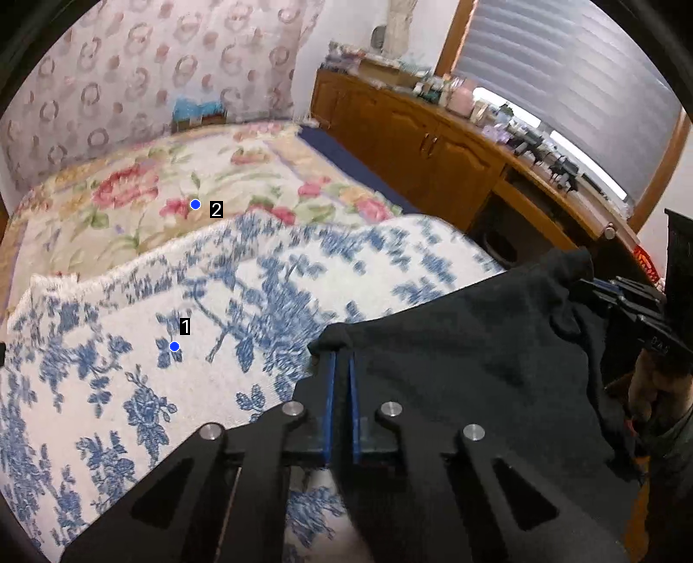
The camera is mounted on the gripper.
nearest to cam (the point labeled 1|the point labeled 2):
The point labeled 1.
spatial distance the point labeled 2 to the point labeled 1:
61.0 cm.
